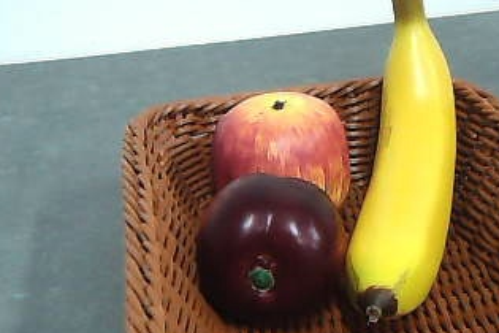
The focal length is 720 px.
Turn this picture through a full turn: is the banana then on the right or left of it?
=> Right
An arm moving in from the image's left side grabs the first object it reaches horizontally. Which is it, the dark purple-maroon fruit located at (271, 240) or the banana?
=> The dark purple-maroon fruit
